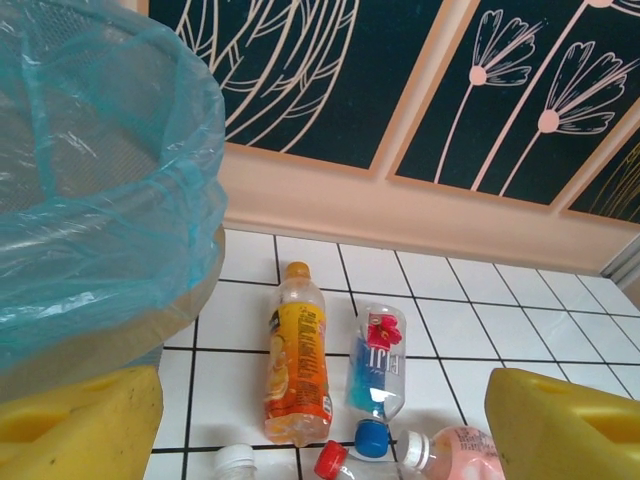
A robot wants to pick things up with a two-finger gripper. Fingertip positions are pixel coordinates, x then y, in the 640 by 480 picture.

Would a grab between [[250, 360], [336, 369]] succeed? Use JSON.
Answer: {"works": true}

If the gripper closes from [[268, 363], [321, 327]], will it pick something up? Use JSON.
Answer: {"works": false, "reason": "slips"}

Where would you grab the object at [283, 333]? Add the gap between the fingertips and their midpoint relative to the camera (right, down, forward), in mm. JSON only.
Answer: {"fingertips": [[258, 347], [328, 356]], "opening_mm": 74, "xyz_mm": [-25, 113, 409]}

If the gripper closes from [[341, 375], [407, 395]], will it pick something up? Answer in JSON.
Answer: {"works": true}

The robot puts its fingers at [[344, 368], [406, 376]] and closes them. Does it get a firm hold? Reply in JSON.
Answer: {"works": true}

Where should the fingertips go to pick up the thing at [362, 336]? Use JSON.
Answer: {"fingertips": [[342, 360], [406, 379]]}

